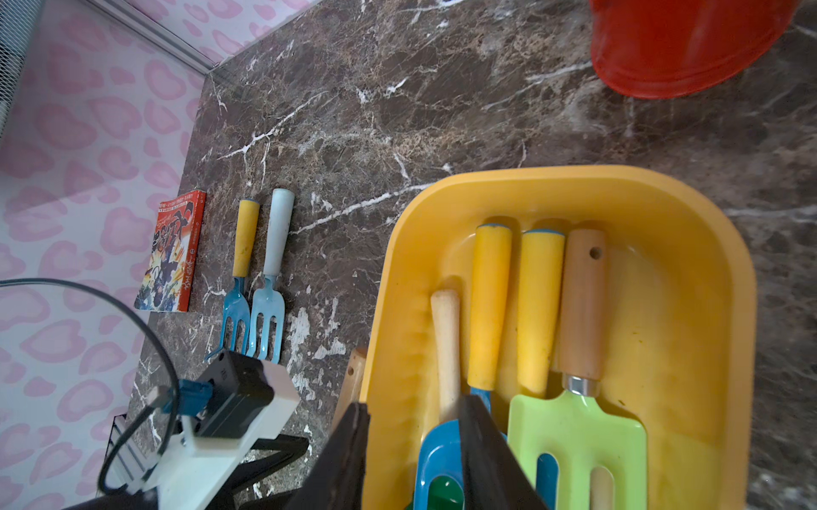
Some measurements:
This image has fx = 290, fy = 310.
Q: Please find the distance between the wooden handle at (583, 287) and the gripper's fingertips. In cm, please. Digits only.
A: 12.3
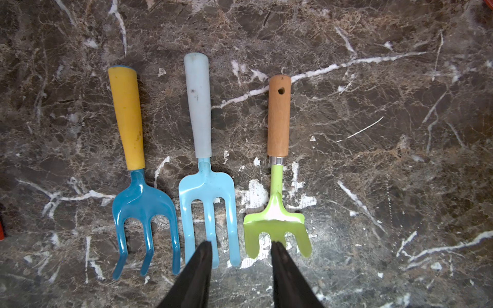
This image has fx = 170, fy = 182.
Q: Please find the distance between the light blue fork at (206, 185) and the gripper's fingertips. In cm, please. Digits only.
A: 10.8
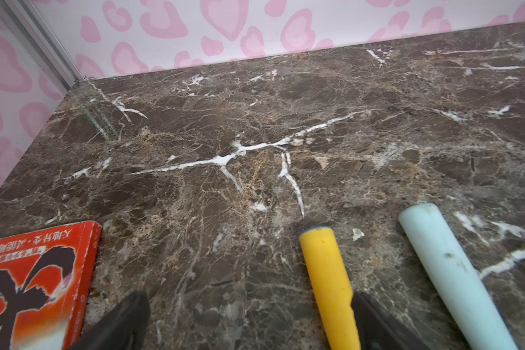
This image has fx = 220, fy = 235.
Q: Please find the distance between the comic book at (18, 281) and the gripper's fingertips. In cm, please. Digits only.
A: 18.8
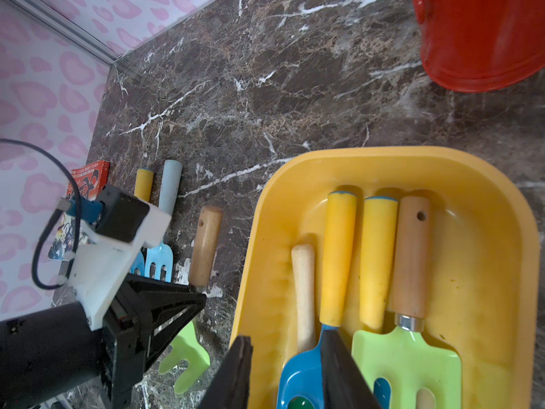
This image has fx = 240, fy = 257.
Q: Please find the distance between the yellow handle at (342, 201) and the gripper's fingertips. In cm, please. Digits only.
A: 13.0
